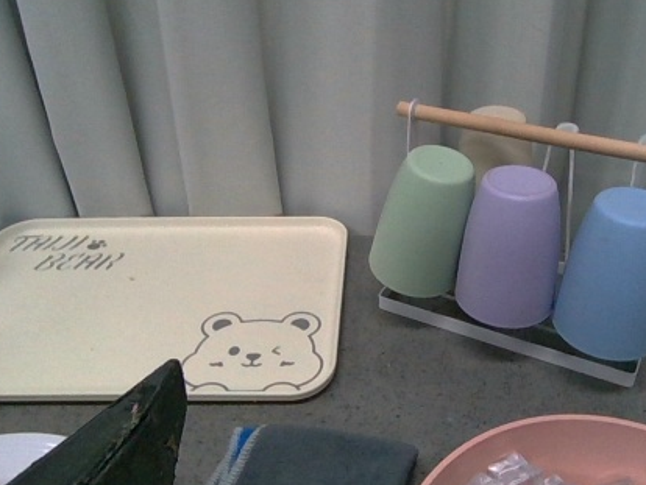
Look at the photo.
[request] Exercise: find the lateral displacement from the fingertips to the cup rack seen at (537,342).
[reply] right: 12.2 cm
[request] Exercise: find the lateral displacement from the fingertips to the pink bowl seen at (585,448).
[reply] right: 10.5 cm
[request] the depth at the pink bowl?
[reply] about 33.4 cm
